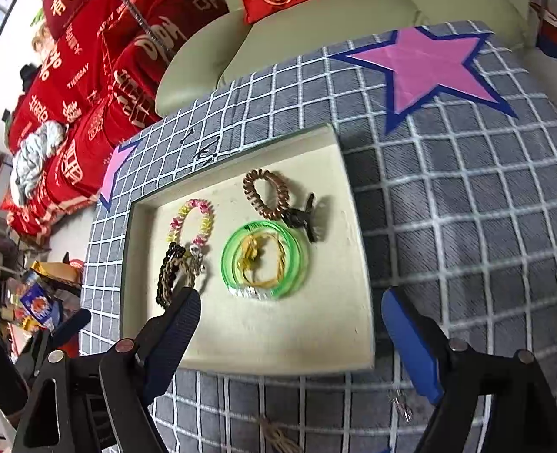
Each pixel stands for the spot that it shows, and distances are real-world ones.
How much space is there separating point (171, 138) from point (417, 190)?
0.384 meters

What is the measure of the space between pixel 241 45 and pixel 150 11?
0.596m

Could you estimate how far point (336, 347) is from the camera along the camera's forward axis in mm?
197

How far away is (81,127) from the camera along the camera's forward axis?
1.103 metres

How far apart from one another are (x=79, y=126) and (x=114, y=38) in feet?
2.463

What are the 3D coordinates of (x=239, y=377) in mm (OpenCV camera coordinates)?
(-39, 144, 225)

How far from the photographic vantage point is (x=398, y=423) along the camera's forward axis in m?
0.153

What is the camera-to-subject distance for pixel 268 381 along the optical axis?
212mm

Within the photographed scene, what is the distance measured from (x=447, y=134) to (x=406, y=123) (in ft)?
0.142

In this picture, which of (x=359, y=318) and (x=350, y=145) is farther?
(x=350, y=145)

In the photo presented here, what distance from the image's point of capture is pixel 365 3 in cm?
46.3

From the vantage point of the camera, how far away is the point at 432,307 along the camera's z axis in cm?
17.4

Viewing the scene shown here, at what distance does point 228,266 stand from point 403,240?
160 millimetres

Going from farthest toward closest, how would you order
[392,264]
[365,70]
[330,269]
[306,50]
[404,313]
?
[306,50], [365,70], [330,269], [392,264], [404,313]

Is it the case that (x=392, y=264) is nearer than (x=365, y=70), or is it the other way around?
(x=392, y=264)

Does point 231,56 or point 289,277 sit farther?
point 231,56

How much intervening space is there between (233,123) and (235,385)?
31.5 centimetres

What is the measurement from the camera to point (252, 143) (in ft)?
1.021

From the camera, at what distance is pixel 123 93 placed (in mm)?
746

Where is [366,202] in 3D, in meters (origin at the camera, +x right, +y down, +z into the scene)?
(0.078, -0.021, 0.226)

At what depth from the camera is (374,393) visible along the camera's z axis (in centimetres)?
17.2

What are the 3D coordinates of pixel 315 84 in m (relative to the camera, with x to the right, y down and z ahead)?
(0.045, -0.179, 0.300)

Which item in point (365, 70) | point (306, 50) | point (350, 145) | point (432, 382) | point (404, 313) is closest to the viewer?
point (432, 382)
